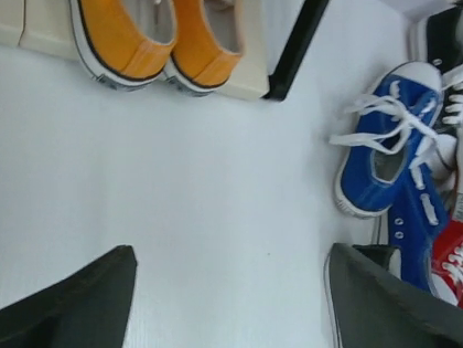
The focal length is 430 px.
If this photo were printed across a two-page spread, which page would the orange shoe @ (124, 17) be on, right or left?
left
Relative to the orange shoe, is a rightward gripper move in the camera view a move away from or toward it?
away from
